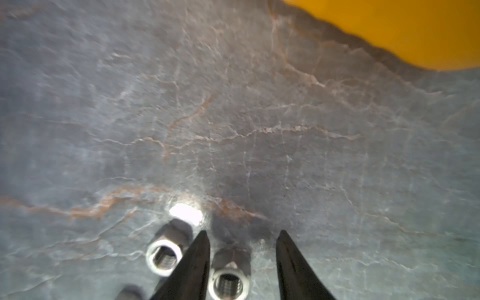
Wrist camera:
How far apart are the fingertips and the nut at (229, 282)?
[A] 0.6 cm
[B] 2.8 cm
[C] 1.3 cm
B
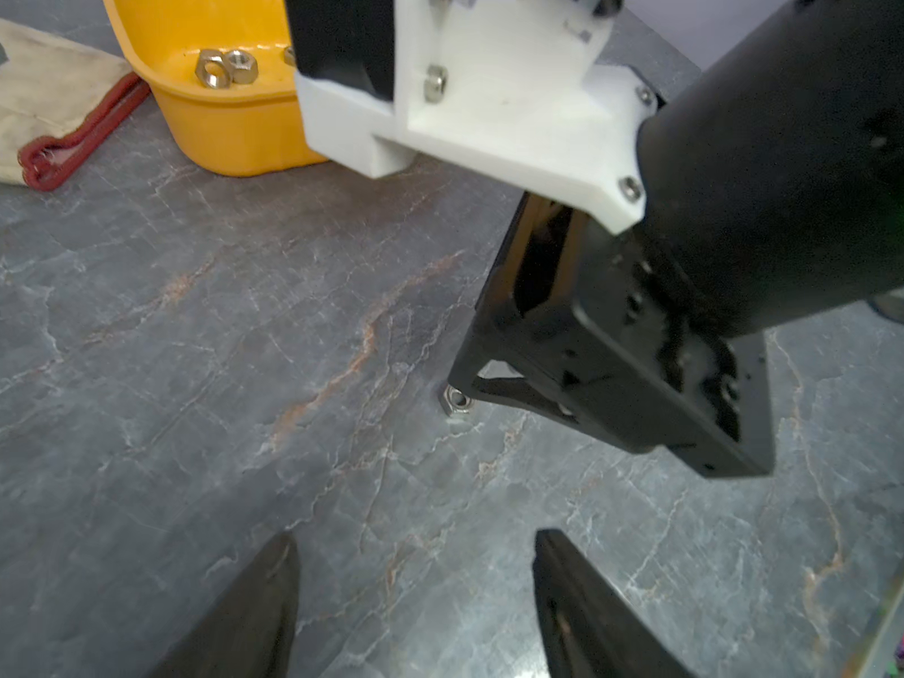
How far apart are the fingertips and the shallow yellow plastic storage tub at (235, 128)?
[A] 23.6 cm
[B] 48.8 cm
A
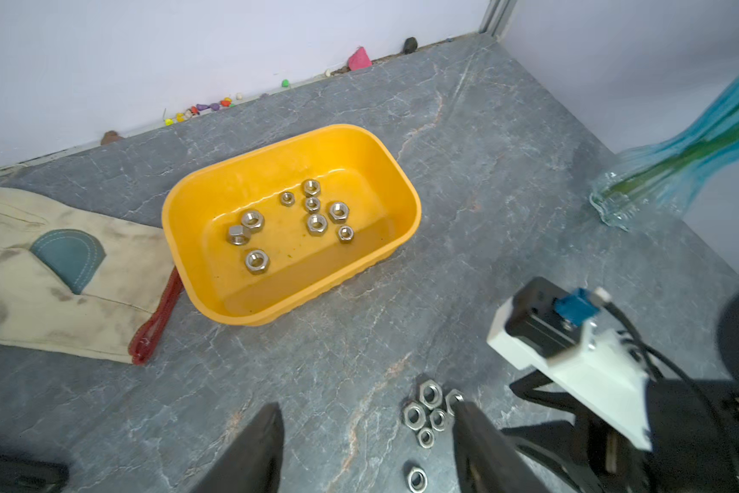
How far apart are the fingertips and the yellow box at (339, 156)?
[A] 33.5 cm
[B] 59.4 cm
A
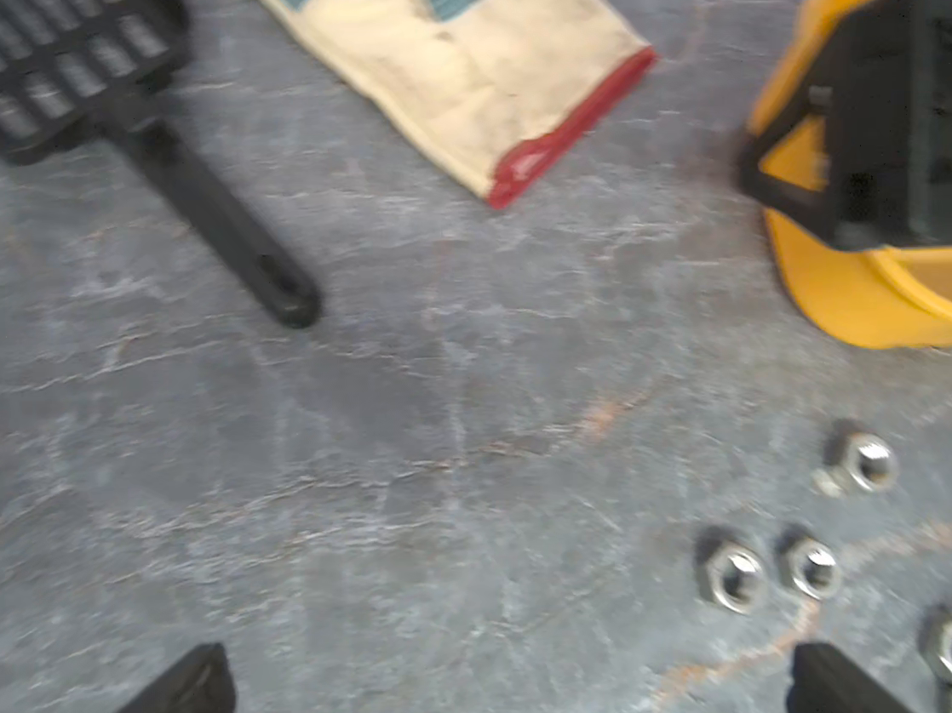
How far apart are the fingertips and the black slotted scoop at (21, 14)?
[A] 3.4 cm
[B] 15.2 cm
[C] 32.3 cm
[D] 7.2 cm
C
